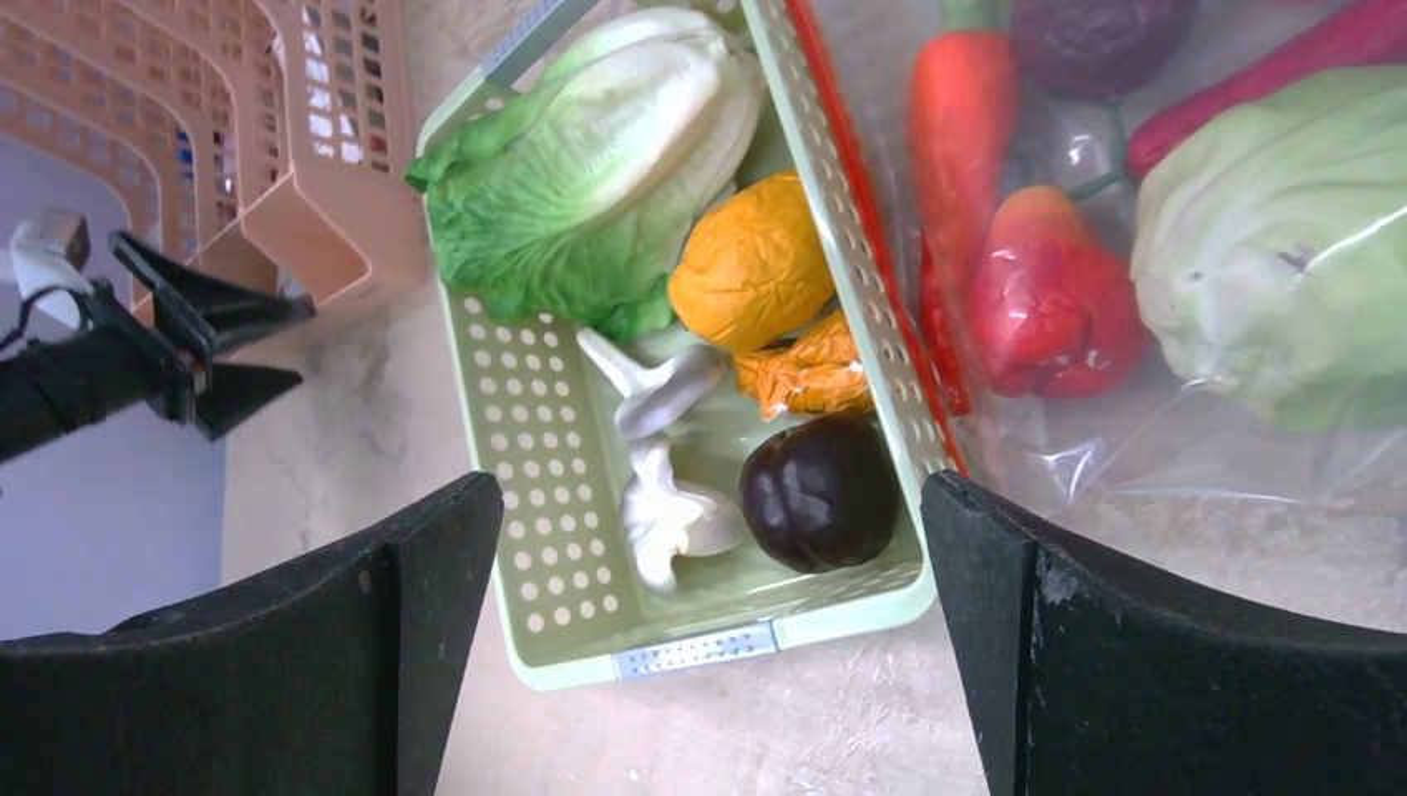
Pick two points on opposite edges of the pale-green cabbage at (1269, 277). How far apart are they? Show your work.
Real size ≈ 8.0 cm
Edges: (1269, 97), (1269, 420)
Size in pixels = 420 − 97 = 323 px
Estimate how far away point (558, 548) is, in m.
0.354
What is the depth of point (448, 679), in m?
0.122
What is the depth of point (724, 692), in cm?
35.6
